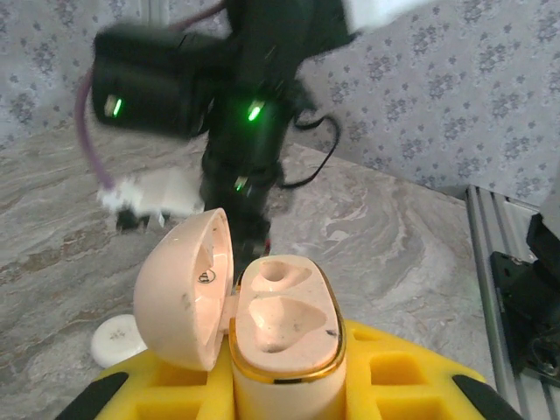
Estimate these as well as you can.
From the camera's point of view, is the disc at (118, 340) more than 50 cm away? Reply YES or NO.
NO
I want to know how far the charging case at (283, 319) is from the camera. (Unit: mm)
Somewhere near 70 mm.
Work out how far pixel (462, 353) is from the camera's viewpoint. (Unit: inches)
Somewhere near 14.8 in.
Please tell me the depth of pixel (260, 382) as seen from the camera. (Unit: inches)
2.2 in, roughly.
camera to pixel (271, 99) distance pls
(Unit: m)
Pixel (271, 99) sits about 0.215 m away.
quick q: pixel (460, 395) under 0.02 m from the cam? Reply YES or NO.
NO
